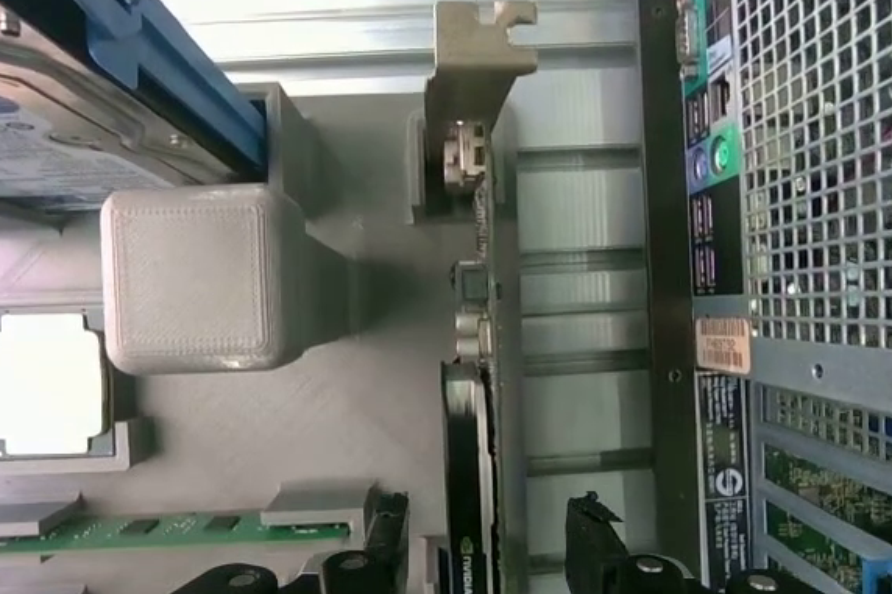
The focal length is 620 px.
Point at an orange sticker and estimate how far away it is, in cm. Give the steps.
Position in the image: (721, 346)
Opposite edges: (723, 317), (723, 371)
Span in the image = 371 − 317 = 54 px
Physical span ≈ 1.8 cm
Distance from the camera = focal length × physical span / span in the image = 620 × 1.8 / 54 = 20.7 cm
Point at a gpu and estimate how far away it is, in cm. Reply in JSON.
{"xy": [468, 565], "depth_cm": 16.1}
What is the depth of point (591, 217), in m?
0.242
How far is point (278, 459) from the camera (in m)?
0.234
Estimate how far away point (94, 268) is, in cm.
22.5
